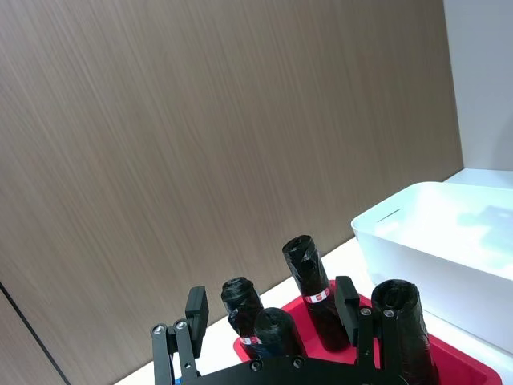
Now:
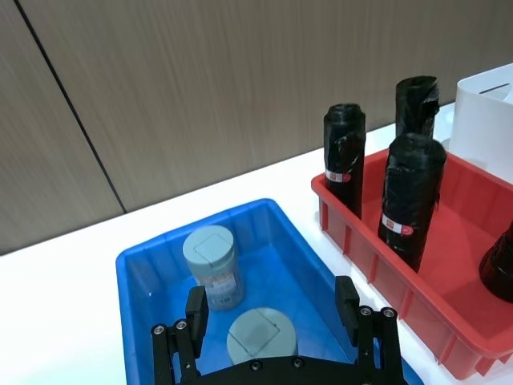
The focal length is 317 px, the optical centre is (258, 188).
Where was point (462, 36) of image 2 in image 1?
[361, 172]
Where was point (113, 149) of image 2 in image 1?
[63, 344]
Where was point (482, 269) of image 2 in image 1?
out of view
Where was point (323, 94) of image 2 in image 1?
[252, 247]
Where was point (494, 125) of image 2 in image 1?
[386, 255]
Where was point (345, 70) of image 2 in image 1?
[266, 224]
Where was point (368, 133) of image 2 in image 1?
hidden
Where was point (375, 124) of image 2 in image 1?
hidden
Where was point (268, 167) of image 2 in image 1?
[218, 322]
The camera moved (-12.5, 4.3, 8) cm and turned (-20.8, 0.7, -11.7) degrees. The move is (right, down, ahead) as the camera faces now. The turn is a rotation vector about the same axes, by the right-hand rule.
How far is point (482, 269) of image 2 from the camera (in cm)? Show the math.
Match in image 1: out of view, so can't triangulate
Depth by eye: about 31.8 cm
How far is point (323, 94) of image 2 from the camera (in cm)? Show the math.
Match in image 1: (252, 247)
Lens distortion: small
With the camera's turn undone = (252, 247) rotated by (20.8, -0.7, 11.7) degrees = (248, 129)
Shift in x = 248 - 323 = -75 px
Pixels from centre = 248 - 258 = -10 px
Depth = (focal length * move right - pixels from centre * move ahead) / shift = (317 * (-12.5) - (-10) * 8) / (-75) = (-3962.5 - (-80)) / (-75) = -3882.5 / (-75) = 51.8 cm
